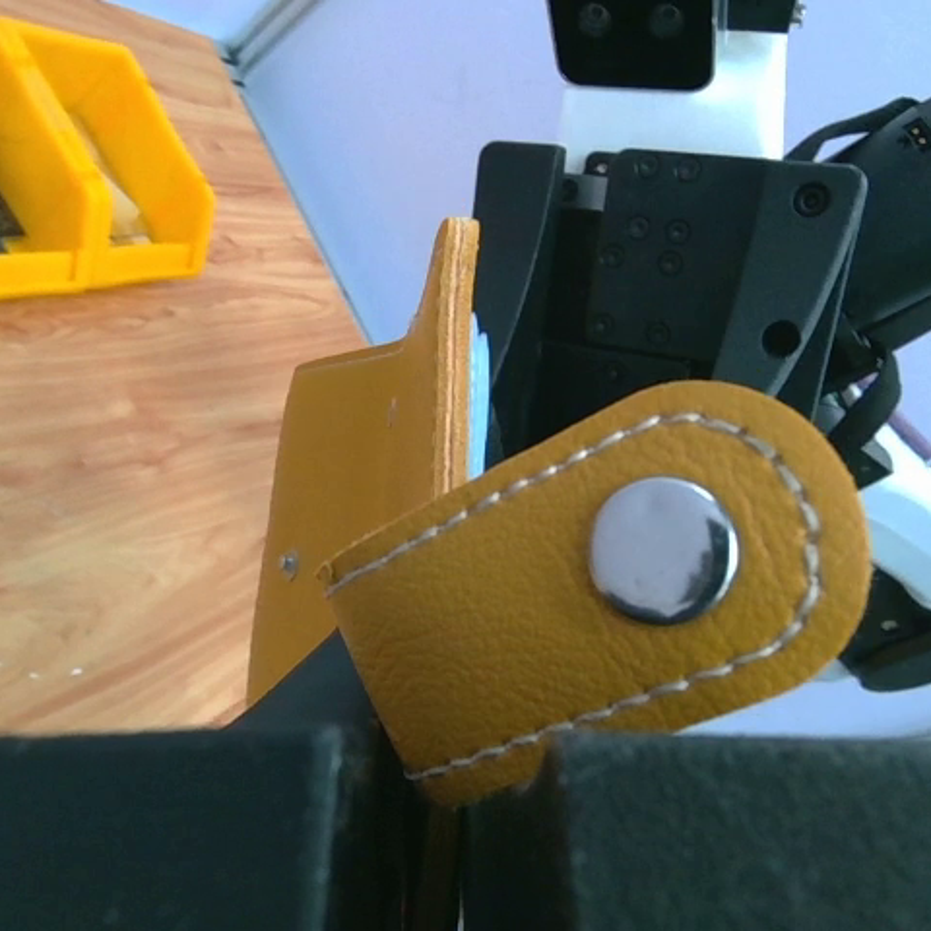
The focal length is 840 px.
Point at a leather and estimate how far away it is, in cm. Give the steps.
Pixel: (501, 660)
Opposite edges: (368, 689), (853, 481)
Size in the image = √((853 − 368)² + (689 − 481)²) = 528 px
Real size ≈ 4.3 cm
Distance = focal length × real size / size in the image = 840 × 4.3 / 528 = 6.8 cm
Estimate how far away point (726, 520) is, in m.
0.06
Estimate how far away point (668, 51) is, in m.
0.21
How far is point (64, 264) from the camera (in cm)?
56.3
